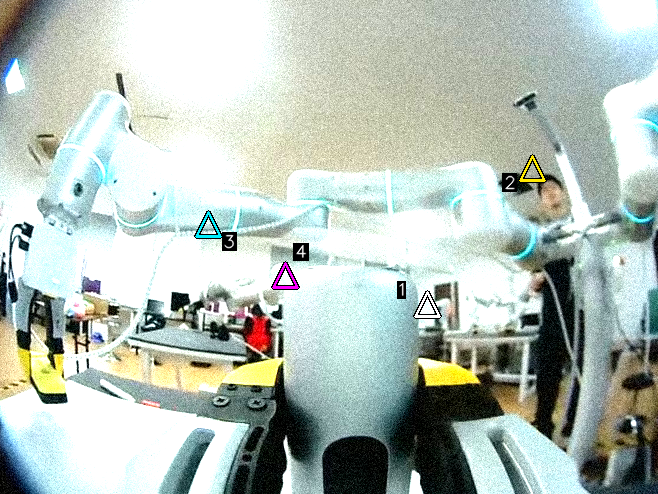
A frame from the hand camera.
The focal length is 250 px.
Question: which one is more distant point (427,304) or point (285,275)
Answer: Point (427,304), it's more distant.

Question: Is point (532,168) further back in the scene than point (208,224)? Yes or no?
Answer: Yes

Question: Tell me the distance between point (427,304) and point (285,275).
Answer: I get 442 cm.

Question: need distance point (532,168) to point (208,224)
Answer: Best guess: 329 cm.

